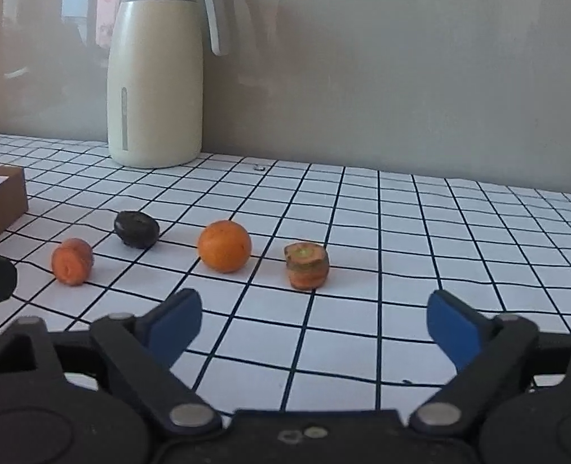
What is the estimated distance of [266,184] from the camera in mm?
494

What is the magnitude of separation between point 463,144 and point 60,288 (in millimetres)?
517

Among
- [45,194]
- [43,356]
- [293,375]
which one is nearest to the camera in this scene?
[43,356]

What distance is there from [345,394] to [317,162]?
1.400 ft

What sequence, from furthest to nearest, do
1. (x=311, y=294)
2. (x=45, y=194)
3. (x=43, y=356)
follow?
(x=45, y=194)
(x=311, y=294)
(x=43, y=356)

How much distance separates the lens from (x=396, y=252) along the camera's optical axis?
0.354m

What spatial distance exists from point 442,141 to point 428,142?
0.020 m

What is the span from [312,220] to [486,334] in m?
0.314

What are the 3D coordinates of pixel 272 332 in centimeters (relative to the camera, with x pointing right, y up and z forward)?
(-0.8, -6.2, 25.4)

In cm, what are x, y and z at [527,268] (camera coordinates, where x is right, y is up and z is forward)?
(21.2, -3.6, 32.8)

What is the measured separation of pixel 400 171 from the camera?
57.4cm

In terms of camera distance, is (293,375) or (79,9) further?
(79,9)

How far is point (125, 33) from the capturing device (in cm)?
45.5

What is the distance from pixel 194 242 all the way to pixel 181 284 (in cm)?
6.5

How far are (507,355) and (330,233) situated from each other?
311 millimetres

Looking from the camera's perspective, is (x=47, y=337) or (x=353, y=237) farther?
(x=353, y=237)

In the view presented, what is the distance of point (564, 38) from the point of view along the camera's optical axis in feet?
1.467

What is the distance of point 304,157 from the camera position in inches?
23.38

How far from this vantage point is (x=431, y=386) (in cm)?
21.1

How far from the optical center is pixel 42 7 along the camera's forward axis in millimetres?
578

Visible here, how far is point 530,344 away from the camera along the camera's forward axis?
0.252 feet

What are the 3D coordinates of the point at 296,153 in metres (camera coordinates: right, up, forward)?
(0.015, 0.111, 0.593)

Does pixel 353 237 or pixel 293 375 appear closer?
pixel 293 375
